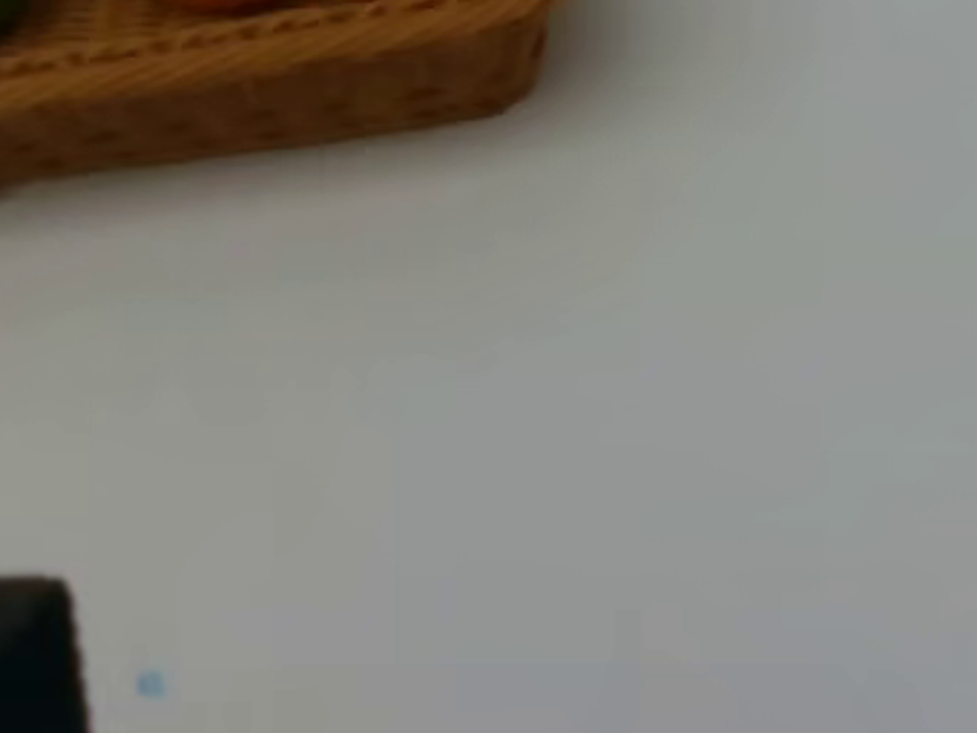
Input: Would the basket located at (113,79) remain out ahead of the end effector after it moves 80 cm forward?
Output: No
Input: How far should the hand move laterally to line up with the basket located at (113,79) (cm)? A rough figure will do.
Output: Left 15 cm
